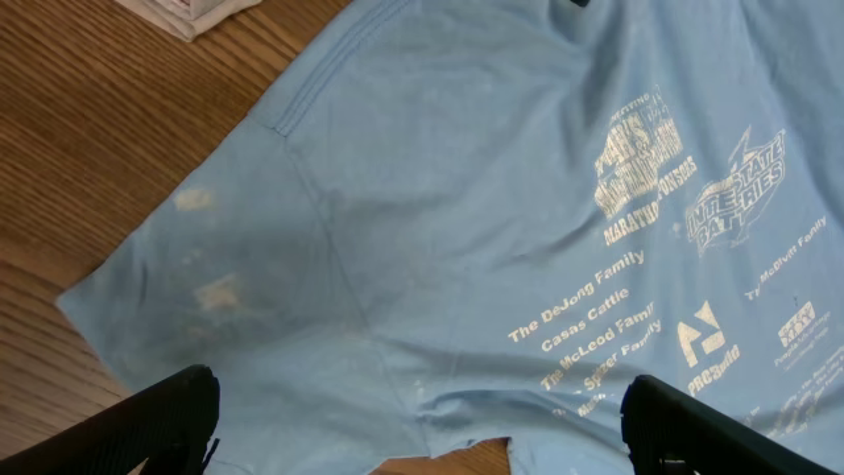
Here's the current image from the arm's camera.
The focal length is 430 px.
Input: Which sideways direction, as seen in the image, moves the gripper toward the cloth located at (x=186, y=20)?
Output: Left
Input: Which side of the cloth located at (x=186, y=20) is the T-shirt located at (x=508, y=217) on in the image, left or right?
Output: Right
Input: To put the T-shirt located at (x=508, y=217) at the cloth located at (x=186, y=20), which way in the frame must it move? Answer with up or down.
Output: Up
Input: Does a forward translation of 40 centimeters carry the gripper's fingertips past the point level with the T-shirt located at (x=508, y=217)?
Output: Yes
